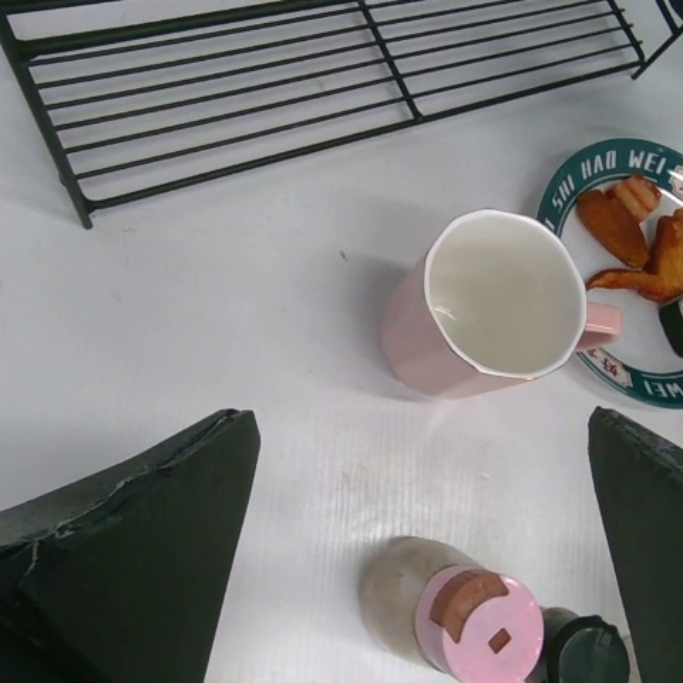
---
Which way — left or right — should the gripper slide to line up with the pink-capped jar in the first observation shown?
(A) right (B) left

A

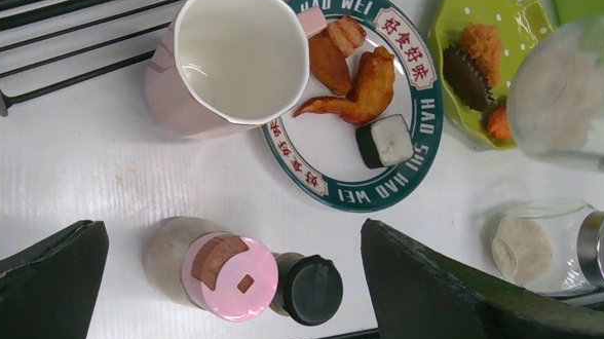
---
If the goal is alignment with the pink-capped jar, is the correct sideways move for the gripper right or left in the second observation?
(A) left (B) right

A

